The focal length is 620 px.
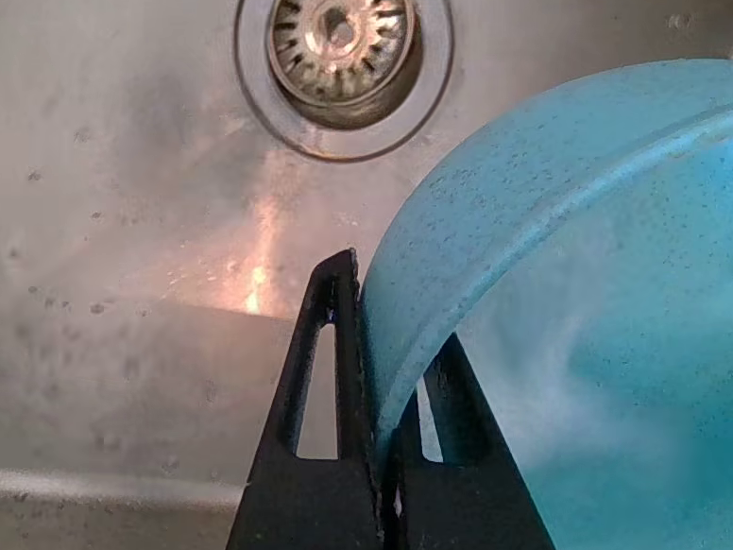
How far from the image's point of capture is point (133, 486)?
0.339 meters

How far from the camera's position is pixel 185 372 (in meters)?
0.335

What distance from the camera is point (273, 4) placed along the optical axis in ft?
1.001

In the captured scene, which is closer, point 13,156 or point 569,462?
point 569,462

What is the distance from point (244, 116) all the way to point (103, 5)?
8.2 centimetres

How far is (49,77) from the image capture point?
0.280 m

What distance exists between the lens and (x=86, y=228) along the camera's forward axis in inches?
11.86

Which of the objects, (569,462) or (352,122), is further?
(352,122)

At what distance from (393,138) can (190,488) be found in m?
0.232

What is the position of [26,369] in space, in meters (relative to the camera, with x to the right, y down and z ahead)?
(-0.180, 0.050, 0.307)

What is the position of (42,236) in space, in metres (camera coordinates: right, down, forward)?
(-0.164, -0.020, 0.295)

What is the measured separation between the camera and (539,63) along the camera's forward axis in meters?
0.355

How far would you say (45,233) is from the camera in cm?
29.6

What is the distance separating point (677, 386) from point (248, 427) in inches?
9.30

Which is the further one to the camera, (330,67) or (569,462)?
(330,67)

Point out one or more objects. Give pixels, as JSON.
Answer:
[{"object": "bowl", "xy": [640, 352]}]

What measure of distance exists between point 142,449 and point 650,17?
0.375 meters

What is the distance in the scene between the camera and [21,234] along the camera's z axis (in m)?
0.292
